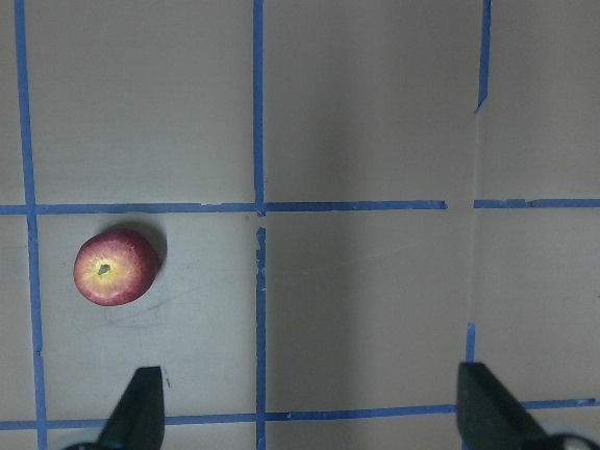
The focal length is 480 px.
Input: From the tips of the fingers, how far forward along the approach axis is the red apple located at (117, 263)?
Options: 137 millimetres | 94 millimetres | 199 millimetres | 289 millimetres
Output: 289 millimetres
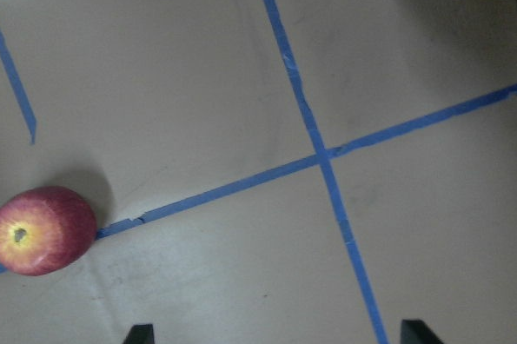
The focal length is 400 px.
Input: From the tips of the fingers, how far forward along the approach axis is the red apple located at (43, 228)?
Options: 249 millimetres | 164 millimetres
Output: 164 millimetres
